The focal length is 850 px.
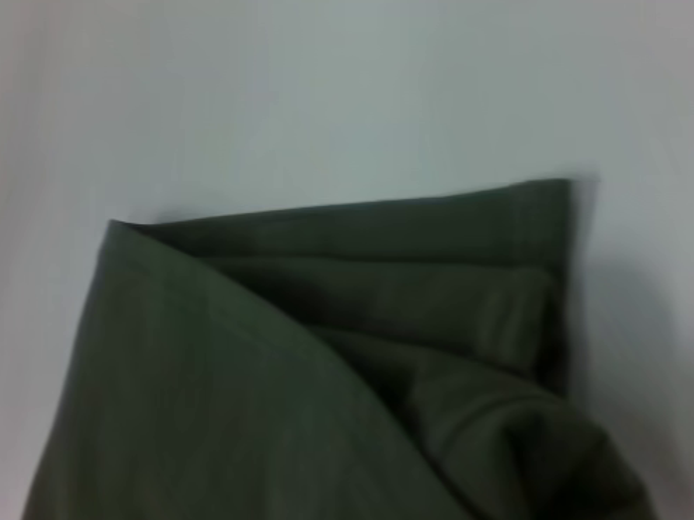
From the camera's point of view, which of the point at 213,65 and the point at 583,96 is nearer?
the point at 583,96

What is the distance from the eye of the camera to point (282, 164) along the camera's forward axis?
35.0 centimetres

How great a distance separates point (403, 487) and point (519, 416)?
0.133 ft

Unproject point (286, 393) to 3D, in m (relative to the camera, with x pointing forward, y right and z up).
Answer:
(0.288, -0.020, -0.045)

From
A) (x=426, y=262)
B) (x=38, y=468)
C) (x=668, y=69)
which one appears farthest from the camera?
(x=38, y=468)

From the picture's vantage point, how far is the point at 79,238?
433 mm

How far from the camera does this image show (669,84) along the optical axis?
0.833 ft

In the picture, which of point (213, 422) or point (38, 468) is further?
point (38, 468)

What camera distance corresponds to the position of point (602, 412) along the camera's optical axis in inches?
9.67

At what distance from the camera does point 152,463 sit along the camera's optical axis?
326 millimetres

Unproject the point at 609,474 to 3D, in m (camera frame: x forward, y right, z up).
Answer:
(0.216, 0.066, -0.054)

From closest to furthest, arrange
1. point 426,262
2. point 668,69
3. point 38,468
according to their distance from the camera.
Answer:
point 668,69
point 426,262
point 38,468

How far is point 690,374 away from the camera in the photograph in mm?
233

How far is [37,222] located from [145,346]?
139mm

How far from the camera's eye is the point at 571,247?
261 millimetres

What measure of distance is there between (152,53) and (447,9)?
0.177m

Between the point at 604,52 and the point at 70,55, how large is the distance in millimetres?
318

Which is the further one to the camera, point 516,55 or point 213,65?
point 213,65

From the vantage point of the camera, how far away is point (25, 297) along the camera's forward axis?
45.1 cm

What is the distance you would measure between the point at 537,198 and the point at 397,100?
0.076m

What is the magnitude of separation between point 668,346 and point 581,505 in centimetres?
5.1

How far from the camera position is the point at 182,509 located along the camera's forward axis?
1.006 ft

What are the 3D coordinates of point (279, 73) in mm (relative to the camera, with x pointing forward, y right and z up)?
(364, -29, 80)
